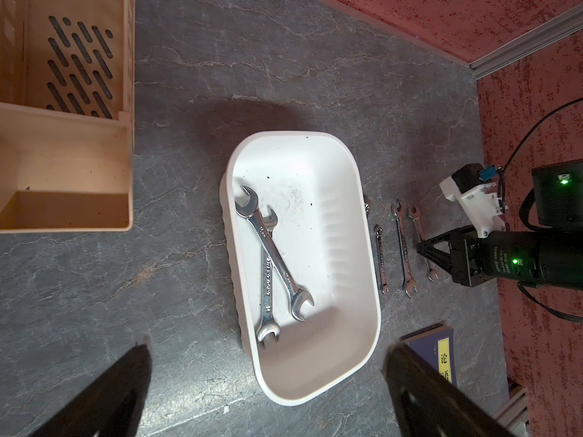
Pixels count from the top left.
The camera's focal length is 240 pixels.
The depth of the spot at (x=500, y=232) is 13 inches.
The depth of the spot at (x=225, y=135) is 11 inches.
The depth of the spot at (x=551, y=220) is 11 inches.
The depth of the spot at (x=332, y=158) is 12 inches.
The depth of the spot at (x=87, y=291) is 8 inches.
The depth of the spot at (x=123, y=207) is 8 inches.
